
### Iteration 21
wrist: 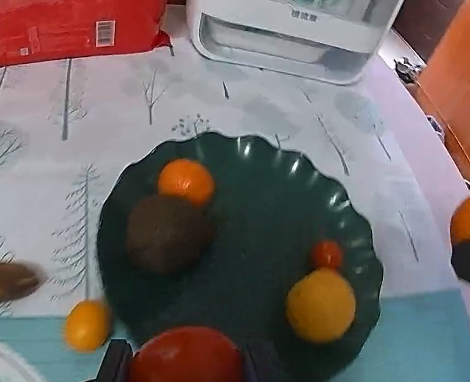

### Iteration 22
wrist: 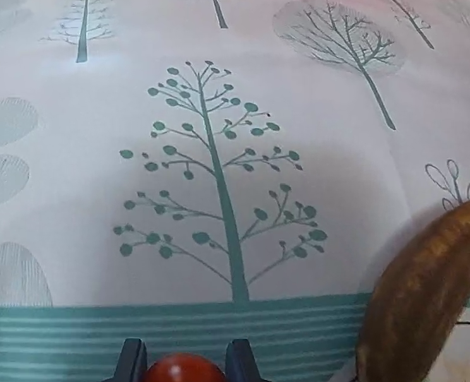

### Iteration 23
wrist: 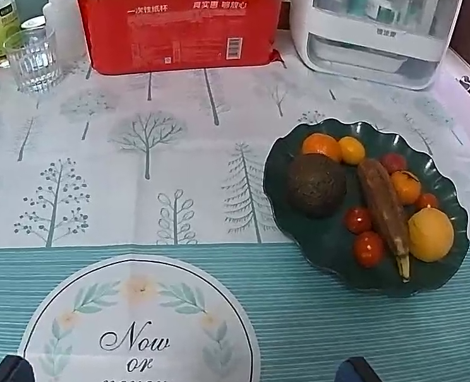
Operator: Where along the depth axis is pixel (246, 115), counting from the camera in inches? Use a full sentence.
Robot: In this image, the depth of pixel (246, 115) is roughly 20.1 inches.
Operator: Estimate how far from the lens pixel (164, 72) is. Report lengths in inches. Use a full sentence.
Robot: The scene depth at pixel (164, 72) is 22.7 inches.
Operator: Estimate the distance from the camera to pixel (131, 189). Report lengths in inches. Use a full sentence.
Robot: Pixel (131, 189) has a depth from the camera of 15.9 inches.
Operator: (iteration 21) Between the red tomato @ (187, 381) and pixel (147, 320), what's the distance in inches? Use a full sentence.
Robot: In the real scene, the red tomato @ (187, 381) and pixel (147, 320) are separated by 6.8 inches, point to point.
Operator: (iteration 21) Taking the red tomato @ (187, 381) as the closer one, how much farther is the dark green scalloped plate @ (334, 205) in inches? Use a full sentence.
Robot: The additional distance from the camera to the dark green scalloped plate @ (334, 205), beyond the red tomato @ (187, 381), is 10.5 inches.
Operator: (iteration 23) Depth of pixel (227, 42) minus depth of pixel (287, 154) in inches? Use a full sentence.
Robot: The depth gap between pixel (287, 154) and the farther pixel (227, 42) is 4.9 inches.
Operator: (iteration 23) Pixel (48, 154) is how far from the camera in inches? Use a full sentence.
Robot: The scene depth at pixel (48, 154) is 17.1 inches.
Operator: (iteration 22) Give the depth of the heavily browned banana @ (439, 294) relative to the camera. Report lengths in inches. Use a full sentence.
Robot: The image puts the heavily browned banana @ (439, 294) at a depth of 4.6 inches.
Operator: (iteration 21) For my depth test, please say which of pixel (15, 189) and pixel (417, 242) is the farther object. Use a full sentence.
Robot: Ranking pixel (15, 189) and pixel (417, 242) by depth, the farther comes out as pixel (417, 242).
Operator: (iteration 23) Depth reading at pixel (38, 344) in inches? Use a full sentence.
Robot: Along the camera's viewing axis, pixel (38, 344) is 11.0 inches out.
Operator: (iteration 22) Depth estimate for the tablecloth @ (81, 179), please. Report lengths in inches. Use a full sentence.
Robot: The tablecloth @ (81, 179) sits 6.0 inches from the camera.
